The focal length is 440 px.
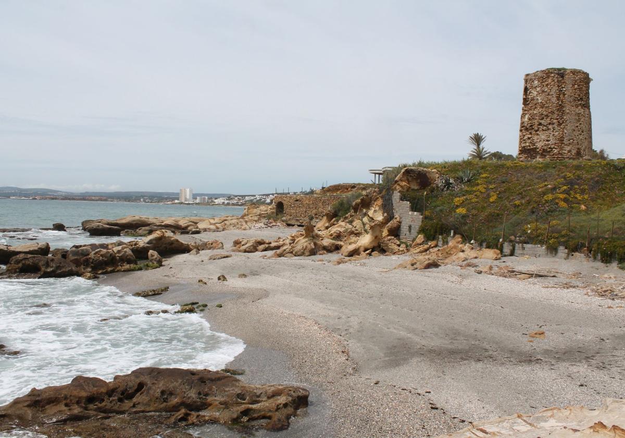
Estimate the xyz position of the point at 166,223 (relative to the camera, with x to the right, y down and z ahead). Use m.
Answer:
(-13.70, 0.47, 41.47)

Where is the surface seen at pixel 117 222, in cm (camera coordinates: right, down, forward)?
(-1870, 37, 4225)

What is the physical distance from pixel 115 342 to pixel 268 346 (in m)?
3.46

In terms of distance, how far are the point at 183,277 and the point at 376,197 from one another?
42.7ft

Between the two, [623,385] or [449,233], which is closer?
[623,385]

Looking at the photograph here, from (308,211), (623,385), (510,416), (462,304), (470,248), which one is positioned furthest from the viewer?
(308,211)

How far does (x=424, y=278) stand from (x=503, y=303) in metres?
3.16

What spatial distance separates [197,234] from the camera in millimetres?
38281

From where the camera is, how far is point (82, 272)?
62.6 ft

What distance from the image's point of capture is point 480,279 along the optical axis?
13328 millimetres

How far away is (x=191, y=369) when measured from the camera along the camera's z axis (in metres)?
6.80

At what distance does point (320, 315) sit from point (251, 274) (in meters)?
6.90

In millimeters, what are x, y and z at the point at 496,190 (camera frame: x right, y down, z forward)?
(8821, -1360, 21109)

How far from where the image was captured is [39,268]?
18594mm

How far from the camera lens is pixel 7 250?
22016 mm

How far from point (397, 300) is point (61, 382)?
7812 mm

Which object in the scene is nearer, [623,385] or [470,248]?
[623,385]

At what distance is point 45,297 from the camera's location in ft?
47.3

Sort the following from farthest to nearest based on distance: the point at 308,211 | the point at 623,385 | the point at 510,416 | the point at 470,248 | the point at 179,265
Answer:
the point at 308,211, the point at 179,265, the point at 470,248, the point at 623,385, the point at 510,416

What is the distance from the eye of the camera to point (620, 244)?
1359 cm

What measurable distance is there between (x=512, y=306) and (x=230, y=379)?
7.23 m

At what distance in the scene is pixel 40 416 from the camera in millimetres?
5770
